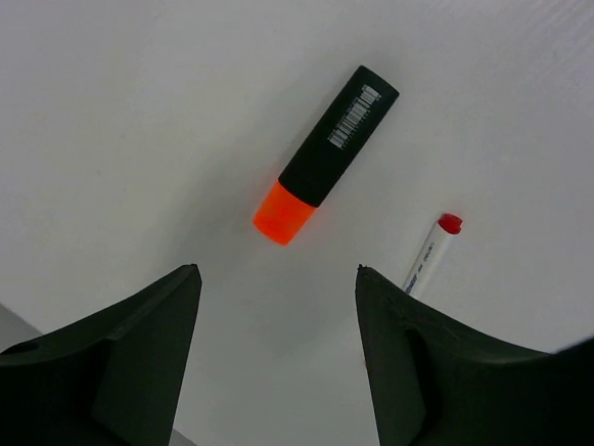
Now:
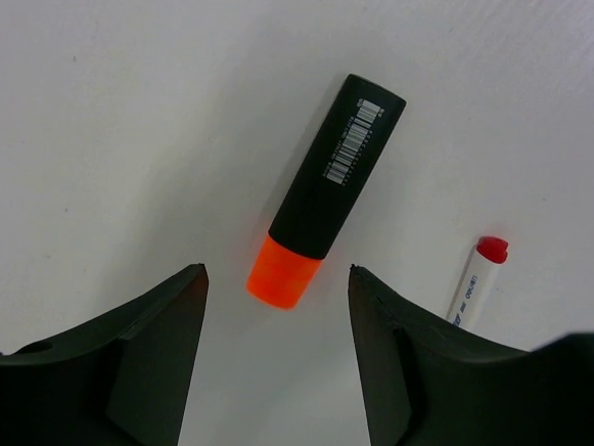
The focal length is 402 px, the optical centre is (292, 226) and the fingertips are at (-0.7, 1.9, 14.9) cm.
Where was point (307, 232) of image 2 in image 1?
[309, 183]
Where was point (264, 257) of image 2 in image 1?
[271, 198]
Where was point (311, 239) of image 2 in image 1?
[310, 190]
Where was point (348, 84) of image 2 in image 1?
[358, 72]
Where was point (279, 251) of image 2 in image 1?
[284, 195]
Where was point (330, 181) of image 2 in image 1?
[332, 144]
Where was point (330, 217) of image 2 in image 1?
[328, 173]
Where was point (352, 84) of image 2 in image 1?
[361, 73]
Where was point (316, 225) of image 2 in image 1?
[316, 178]
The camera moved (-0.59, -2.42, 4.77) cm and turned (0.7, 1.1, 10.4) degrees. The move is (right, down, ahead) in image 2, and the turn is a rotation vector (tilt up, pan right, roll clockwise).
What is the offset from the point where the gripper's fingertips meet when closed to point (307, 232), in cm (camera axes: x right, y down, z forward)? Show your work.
Same point in image 1: (309, 183)
Lens distortion: small
Corrected for the turn = (309, 183) rotated by (-0.7, -1.1, -10.4) degrees = (294, 186)
Parallax in y = 186 - 232 = -46 px
Pixels from centre = 186 - 226 = -40 px
Depth = (focal length × move down - pixels from centre × move ahead) / parallax = (402 × (-2.42) - (-40) × 4.77) / (-46) = (-972.84 - (-190.8)) / (-46) = -782.04 / (-46) = 17.0 cm
Right of the camera = (x - centre x) × depth / focal length = (307 - 292) × 17.0 / 402 = 0.6 cm
Down from the camera = (y - centre y) × depth / focal length = (232 - 226) × 17.0 / 402 = 0.3 cm
From the fingertips = (right, down, depth) - fingertips = (0.6, 0.3, 17.0) - (-0.7, 1.9, 14.9) = (1.3, -1.6, 2.1) cm
Would the fingertips close on that exact spot? no
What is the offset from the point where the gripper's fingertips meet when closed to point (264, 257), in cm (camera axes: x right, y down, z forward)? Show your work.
Same point in image 1: (271, 198)
Lens distortion: small
Corrected for the turn = (271, 198) rotated by (-0.7, -1.1, -10.4) degrees = (259, 208)
Parallax in y = 208 - 257 = -49 px
Pixels from centre = 208 - 226 = -18 px
Depth = (focal length × move down - pixels from centre × move ahead) / parallax = (402 × (-2.42) - (-18) × 4.77) / (-49) = (-972.84 - (-85.86)) / (-49) = -886.98 / (-49) = 18.1 cm
Right of the camera = (x - centre x) × depth / focal length = (264 - 292) × 18.1 / 402 = -1.3 cm
Down from the camera = (y - centre y) × depth / focal length = (257 - 226) × 18.1 / 402 = 1.4 cm
From the fingertips = (right, down, depth) - fingertips = (-1.3, 1.4, 18.1) - (-0.7, 1.9, 14.9) = (-0.6, -0.5, 3.2) cm
Would the fingertips close on that exact spot? no
